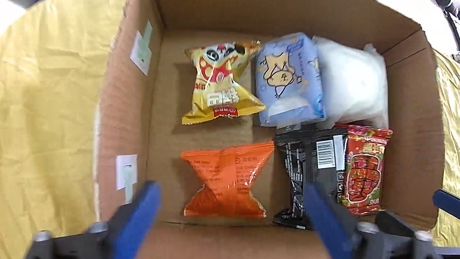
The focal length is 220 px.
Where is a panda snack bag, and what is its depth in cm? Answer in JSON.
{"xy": [216, 95], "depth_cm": 20.5}
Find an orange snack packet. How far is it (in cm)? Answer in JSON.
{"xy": [228, 172], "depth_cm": 19.1}
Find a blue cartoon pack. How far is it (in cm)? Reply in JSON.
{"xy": [287, 76], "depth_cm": 22.2}
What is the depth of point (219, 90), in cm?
20.5
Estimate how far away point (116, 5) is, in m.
0.269
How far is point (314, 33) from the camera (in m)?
0.248
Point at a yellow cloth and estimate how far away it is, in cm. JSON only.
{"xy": [51, 73], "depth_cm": 24.0}
